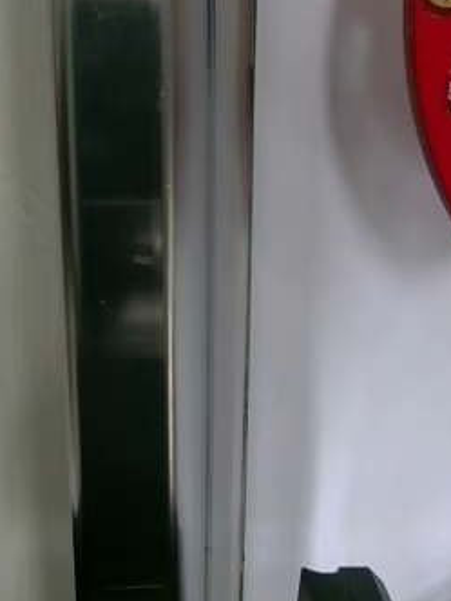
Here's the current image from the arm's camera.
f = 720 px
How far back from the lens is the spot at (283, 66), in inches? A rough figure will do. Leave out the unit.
4

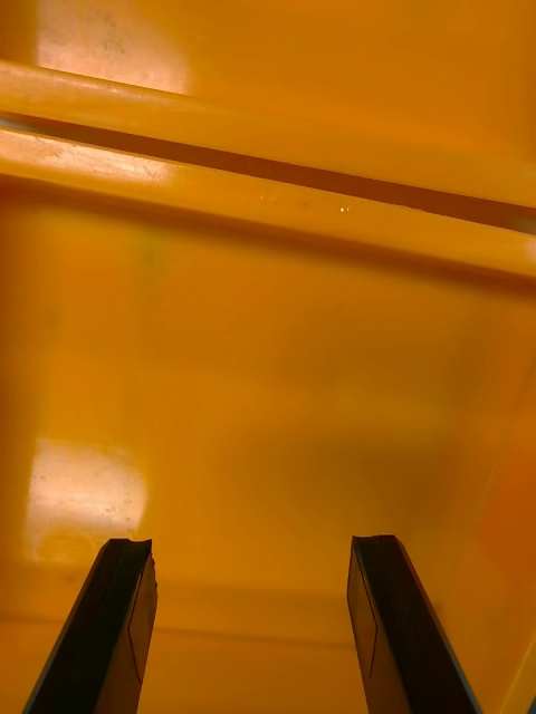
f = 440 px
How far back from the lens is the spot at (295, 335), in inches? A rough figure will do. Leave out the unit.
10

